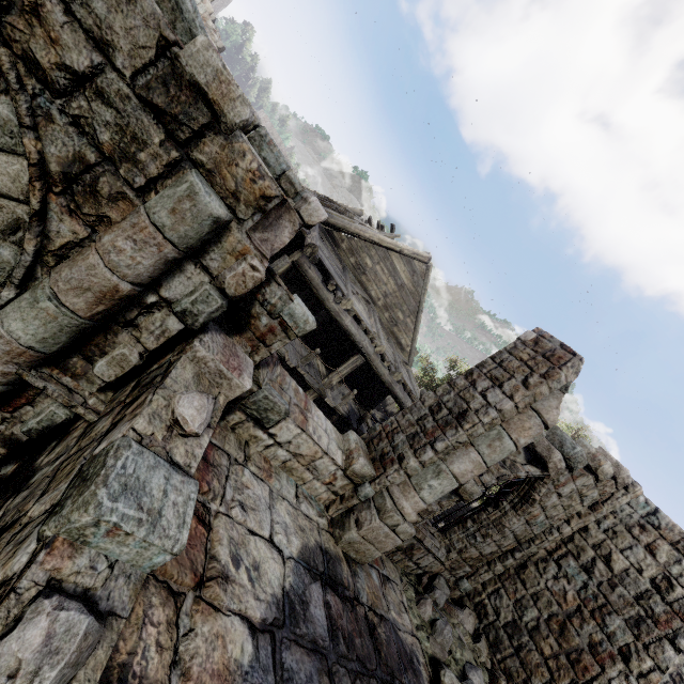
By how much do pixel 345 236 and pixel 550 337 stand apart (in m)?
8.18

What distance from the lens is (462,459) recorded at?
6203mm

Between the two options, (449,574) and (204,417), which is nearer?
(204,417)

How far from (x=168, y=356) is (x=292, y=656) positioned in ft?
11.6

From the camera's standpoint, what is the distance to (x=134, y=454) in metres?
2.50

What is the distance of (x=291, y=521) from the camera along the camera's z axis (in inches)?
209

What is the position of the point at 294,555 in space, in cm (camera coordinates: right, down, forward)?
(-67, 302, 485)

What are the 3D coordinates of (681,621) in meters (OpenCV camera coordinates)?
(6.85, 5.64, 6.90)

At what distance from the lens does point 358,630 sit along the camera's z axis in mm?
5164

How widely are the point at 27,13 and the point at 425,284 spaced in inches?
532

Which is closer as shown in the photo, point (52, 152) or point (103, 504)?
point (103, 504)

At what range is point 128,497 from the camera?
7.43 feet

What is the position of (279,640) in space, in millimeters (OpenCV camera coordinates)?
(-677, 3233, 3701)

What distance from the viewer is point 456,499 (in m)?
7.47

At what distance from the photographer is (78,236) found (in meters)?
2.81

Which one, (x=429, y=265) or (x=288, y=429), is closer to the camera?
(x=288, y=429)

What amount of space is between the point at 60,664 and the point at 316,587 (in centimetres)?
387

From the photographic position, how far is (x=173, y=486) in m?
2.63

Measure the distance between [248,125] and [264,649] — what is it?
16.2 feet

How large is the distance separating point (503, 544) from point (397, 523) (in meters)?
4.67

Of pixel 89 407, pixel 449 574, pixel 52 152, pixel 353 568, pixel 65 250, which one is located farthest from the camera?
pixel 449 574

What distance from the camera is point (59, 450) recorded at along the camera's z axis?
3260 mm

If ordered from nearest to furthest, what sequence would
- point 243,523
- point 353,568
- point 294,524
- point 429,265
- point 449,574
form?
1. point 243,523
2. point 294,524
3. point 353,568
4. point 449,574
5. point 429,265
